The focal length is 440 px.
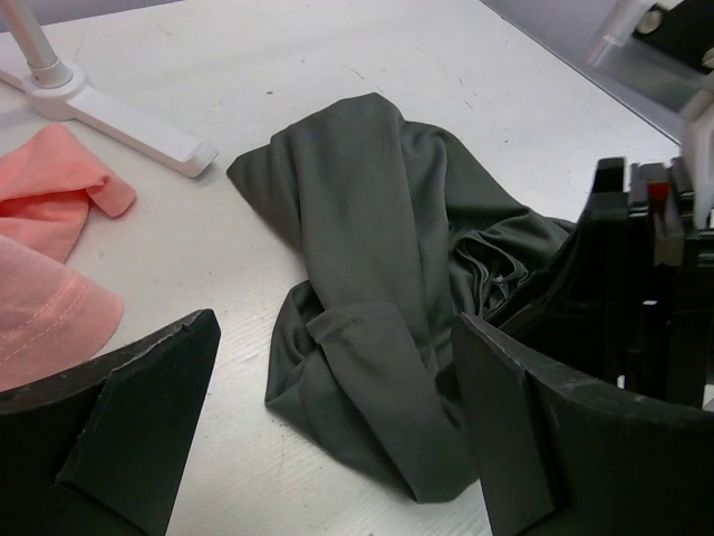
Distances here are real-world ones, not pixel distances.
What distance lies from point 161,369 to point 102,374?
2.0 cm

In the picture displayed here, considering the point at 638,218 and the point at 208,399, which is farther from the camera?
the point at 208,399

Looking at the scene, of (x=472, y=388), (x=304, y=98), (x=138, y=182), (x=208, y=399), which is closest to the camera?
(x=472, y=388)

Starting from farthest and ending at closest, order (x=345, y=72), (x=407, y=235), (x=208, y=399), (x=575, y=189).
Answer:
(x=345, y=72), (x=575, y=189), (x=407, y=235), (x=208, y=399)

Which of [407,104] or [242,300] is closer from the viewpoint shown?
[242,300]

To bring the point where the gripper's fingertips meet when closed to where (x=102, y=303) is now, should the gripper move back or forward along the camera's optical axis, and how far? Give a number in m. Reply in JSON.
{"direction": "forward", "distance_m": 0.021}

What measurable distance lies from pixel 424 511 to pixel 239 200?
291mm

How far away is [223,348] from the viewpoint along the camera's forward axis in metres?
0.323

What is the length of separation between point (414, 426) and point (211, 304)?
17.9 cm

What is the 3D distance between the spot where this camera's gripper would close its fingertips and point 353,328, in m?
0.144

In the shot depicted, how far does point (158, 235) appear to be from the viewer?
370mm

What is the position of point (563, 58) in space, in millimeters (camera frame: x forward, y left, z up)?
(612, -304, 301)

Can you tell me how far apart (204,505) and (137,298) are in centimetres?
15.9

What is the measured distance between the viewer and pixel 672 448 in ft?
0.162

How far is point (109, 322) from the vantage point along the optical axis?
6.71 inches

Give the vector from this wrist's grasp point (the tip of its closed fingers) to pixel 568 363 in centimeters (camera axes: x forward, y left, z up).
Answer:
(1.8, -9.0, -1.8)

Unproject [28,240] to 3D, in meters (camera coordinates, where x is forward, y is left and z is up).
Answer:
(0.317, 0.234, 0.023)

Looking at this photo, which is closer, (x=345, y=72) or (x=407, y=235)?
(x=407, y=235)

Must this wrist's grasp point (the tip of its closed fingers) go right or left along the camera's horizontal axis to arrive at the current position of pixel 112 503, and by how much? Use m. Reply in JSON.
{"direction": "left", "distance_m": 0.043}

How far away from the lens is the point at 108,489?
8.6 cm

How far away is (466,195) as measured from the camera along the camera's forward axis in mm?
397

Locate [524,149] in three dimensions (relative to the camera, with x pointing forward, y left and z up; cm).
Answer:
(48.0, -19.4, 13.6)

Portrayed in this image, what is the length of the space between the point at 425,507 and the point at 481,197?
0.859ft

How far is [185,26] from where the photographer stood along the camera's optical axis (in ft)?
1.767

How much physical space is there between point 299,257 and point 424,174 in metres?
0.137

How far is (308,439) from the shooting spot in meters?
0.295

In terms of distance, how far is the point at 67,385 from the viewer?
0.278 feet
